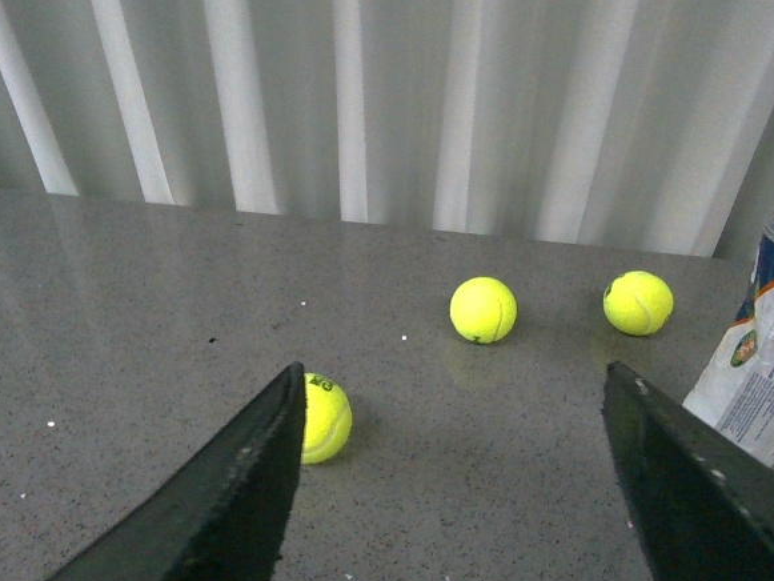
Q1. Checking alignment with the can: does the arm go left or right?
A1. right

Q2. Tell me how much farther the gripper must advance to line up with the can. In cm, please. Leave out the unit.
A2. 20.0

